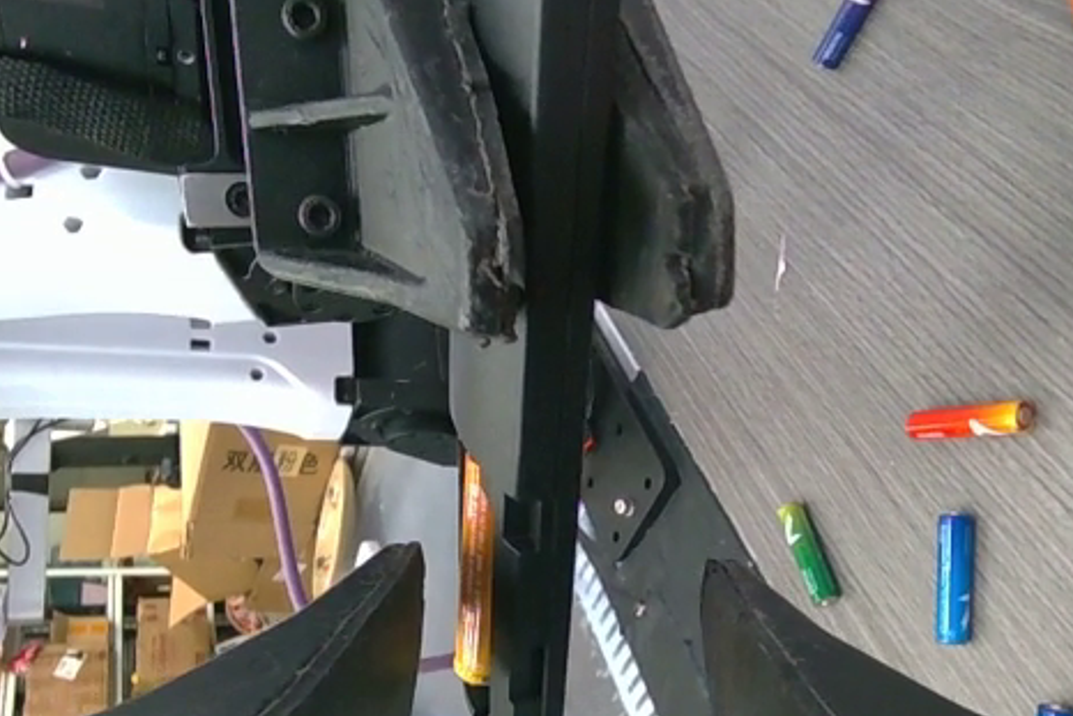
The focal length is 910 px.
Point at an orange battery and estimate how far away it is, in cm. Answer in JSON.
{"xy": [991, 420], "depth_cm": 28.3}
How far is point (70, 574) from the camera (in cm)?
309.9
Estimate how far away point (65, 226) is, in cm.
27.9
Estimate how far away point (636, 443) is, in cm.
45.9
